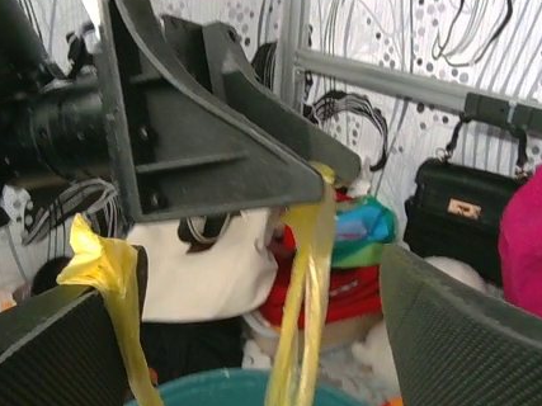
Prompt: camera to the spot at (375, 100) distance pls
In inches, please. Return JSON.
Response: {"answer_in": 32.7}

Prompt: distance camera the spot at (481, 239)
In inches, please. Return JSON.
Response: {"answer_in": 25.8}

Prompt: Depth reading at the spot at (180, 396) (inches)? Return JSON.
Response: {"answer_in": 14.7}

